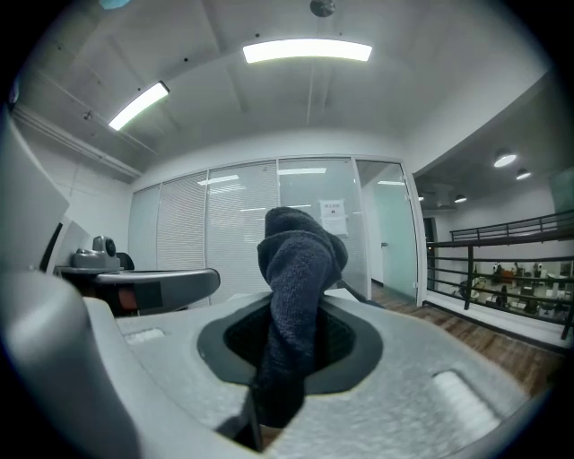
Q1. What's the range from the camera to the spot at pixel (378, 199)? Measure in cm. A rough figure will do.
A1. The spot at pixel (378, 199) sits about 237 cm away.

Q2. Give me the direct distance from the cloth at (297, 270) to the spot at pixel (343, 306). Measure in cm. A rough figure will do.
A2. Around 4 cm, point to point.

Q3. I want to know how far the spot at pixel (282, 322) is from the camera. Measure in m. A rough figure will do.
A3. I'd estimate 0.07 m.

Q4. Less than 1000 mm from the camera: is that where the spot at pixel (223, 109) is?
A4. nope

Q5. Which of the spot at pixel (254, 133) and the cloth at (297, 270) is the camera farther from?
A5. The spot at pixel (254, 133), by depth.

